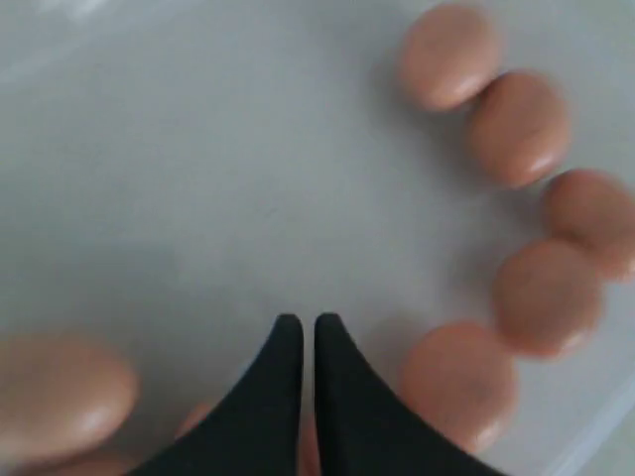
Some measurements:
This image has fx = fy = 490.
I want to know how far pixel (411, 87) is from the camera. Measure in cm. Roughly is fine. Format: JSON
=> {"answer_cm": 22}
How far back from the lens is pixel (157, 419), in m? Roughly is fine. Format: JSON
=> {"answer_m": 0.18}
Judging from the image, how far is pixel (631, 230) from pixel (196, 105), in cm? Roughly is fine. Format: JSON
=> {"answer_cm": 19}
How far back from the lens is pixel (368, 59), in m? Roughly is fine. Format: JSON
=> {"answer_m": 0.24}
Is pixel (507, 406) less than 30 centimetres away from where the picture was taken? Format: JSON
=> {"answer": true}
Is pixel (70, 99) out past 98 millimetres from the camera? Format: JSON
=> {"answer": true}
